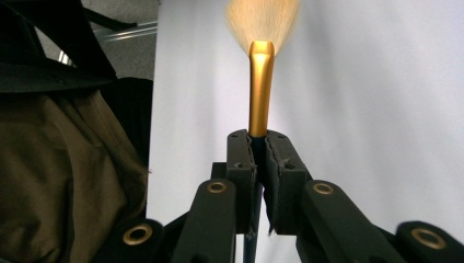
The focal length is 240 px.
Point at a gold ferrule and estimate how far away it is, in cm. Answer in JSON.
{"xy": [262, 48], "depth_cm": 8.4}
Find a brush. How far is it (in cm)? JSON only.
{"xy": [262, 19], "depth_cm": 8.6}
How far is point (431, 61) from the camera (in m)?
0.197
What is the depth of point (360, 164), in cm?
17.5
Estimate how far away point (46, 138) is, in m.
0.285
